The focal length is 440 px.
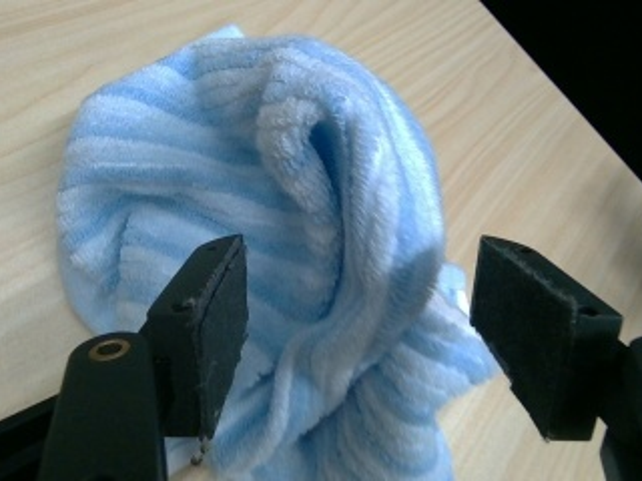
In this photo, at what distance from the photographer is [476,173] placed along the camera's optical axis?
284mm

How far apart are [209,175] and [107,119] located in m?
0.040

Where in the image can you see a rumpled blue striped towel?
(299, 231)

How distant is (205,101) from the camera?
0.165 metres

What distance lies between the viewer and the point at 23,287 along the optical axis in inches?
6.16

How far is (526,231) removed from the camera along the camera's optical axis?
0.280 meters

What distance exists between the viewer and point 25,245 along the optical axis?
0.531 feet

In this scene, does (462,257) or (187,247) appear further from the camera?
(462,257)

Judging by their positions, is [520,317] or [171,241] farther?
[171,241]

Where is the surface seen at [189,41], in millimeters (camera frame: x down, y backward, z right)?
(-105, -228, -69)

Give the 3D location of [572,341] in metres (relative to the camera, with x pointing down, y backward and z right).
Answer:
(0.016, -0.069, 0.040)

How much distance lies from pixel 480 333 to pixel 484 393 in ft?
0.391

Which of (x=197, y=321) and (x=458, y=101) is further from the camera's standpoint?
(x=458, y=101)

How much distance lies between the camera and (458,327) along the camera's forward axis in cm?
11.9

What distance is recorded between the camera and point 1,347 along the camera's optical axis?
14.7cm

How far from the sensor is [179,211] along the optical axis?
15.7 cm

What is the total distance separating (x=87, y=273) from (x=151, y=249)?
2.5 cm

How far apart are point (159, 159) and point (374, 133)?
0.271 feet
